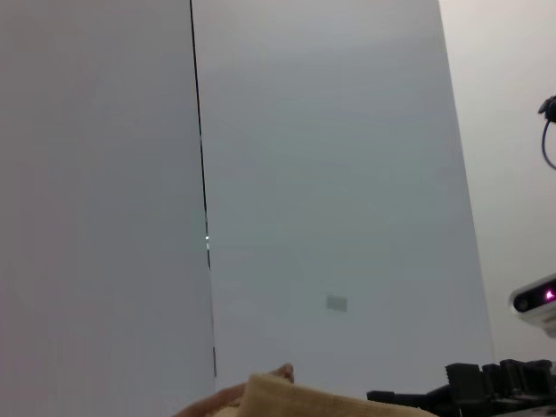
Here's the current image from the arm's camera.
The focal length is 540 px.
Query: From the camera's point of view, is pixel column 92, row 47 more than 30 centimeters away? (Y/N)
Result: Y
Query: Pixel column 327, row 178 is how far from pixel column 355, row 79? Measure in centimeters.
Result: roughly 15.9 centimeters
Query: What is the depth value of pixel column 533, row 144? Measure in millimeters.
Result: roughly 1579 millimeters
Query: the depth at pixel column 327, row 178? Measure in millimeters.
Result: roughly 837 millimeters
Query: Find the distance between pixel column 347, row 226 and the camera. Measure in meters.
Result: roughly 0.815 meters
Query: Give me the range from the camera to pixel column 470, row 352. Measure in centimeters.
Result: roughly 73.5 centimeters
